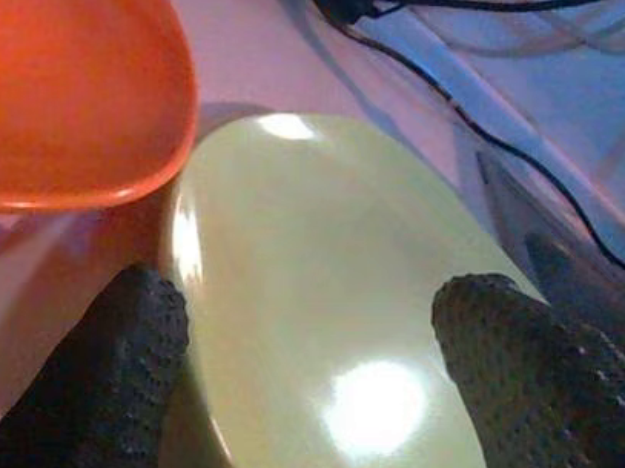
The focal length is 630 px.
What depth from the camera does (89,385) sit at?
0.218ft

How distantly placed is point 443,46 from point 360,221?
360 mm

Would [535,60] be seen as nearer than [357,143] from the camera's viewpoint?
No

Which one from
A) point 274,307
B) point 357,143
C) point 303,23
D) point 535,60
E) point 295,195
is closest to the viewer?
point 274,307

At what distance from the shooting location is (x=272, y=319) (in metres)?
0.165

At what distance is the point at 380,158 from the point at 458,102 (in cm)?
31.9

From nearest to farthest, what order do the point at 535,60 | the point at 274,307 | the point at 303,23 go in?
1. the point at 274,307
2. the point at 303,23
3. the point at 535,60

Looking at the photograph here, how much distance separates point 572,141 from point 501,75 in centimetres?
9.2

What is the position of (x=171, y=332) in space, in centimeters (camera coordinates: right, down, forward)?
(-2.1, 1.5, 9.2)

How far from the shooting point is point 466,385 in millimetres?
96

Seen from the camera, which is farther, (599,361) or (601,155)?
(601,155)

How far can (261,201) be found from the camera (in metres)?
0.192

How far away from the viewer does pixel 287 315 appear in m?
0.171

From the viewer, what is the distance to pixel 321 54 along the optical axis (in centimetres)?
39.7

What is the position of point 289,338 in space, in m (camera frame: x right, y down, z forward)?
(-0.006, 0.028, 0.166)

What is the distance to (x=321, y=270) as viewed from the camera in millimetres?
197

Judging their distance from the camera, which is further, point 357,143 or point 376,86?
point 376,86

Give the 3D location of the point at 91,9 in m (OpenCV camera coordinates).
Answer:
(-0.070, -0.071, 0.195)

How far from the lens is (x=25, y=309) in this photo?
11.9 cm

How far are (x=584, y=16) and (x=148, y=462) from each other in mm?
554

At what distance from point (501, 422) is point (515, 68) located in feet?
1.726

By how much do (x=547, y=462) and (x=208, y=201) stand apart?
0.382 feet

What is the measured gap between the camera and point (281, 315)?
169 millimetres
